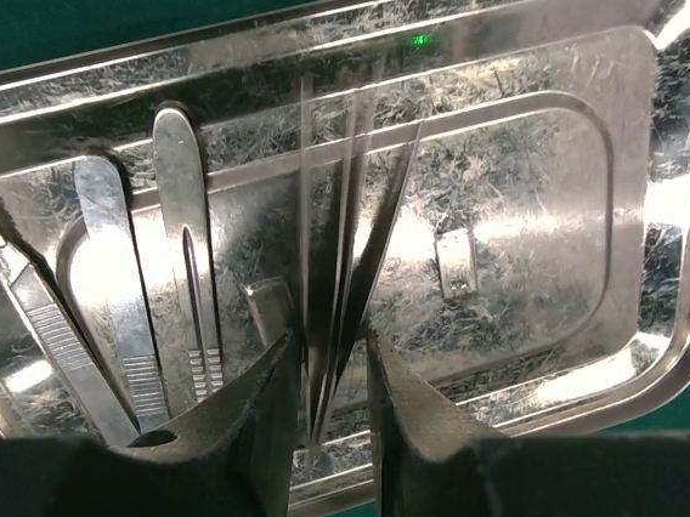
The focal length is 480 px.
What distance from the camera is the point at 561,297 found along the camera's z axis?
164 millimetres

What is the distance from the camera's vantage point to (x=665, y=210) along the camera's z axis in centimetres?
15.5

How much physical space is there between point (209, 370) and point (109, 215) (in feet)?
0.19

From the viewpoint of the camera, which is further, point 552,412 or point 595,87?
point 552,412

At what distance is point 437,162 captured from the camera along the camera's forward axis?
0.451 feet

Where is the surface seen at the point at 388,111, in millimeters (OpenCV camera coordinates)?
(12, -40, 129)

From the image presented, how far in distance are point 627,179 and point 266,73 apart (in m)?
0.12

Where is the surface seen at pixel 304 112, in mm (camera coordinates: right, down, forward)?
(-11, -39, 126)

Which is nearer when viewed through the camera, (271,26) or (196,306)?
(271,26)

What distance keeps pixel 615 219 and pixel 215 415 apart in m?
0.14

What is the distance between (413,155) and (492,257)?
1.76 inches

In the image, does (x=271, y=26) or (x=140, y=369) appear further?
(x=140, y=369)

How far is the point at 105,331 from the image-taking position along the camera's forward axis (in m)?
0.14

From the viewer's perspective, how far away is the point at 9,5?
10.8 cm

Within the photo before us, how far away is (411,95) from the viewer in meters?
0.13

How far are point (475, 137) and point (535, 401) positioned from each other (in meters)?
0.11

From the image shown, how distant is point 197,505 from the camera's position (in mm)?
51

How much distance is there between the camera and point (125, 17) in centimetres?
11.2

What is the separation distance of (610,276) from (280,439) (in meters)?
0.13

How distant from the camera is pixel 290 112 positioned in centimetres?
12.6

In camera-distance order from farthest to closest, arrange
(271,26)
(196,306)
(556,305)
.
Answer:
(556,305) → (196,306) → (271,26)

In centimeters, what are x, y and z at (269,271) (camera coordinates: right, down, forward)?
(-2.3, 0.4, 14.3)

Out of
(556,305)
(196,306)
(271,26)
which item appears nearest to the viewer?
(271,26)
